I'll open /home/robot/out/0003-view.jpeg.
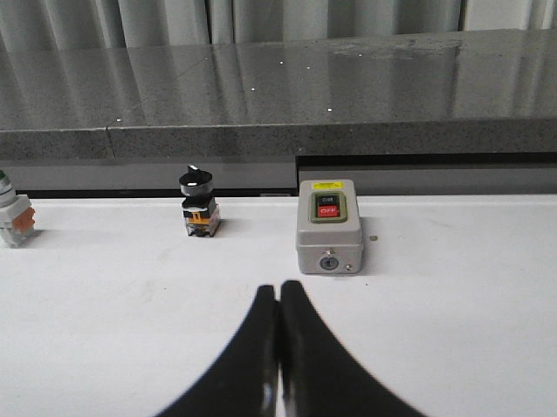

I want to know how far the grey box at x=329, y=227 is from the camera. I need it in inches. 14.7 in
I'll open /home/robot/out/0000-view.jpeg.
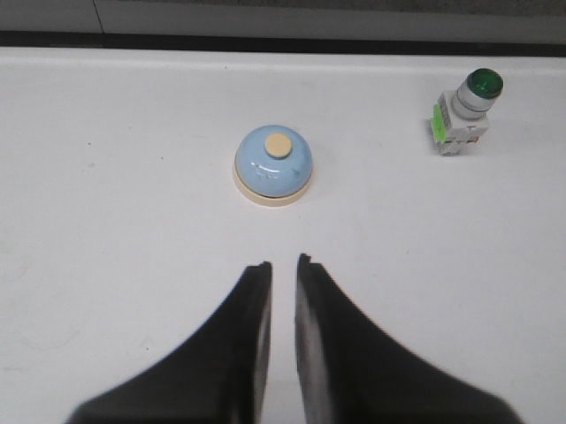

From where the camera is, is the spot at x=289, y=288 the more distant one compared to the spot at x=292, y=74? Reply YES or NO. NO
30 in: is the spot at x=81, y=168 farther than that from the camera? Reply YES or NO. NO
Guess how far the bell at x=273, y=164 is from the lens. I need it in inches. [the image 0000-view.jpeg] 12.4 in
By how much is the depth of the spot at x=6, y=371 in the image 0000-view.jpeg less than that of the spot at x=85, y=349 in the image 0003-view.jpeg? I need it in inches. 2.7 in
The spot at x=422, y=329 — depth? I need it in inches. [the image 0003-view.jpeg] 13.1 in
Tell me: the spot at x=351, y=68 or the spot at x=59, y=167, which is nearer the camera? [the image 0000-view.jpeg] The spot at x=59, y=167
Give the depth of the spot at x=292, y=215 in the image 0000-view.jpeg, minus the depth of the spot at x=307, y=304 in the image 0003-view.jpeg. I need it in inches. 9.4 in
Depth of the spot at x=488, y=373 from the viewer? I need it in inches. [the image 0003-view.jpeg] 11.6 in
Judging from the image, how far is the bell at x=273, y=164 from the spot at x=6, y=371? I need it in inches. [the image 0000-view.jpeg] 8.4 in
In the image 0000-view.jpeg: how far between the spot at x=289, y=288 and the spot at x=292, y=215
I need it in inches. 2.3 in
